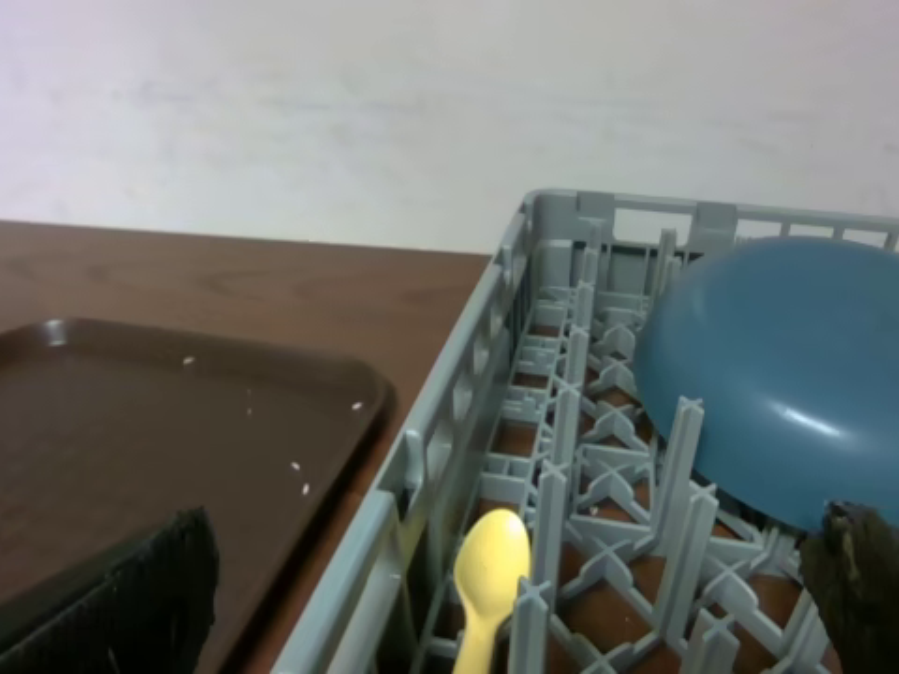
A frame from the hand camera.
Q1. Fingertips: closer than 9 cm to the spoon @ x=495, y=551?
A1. no

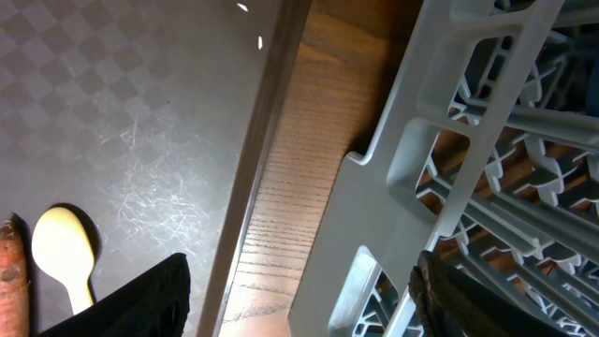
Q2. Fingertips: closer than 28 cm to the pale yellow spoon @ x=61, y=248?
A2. yes

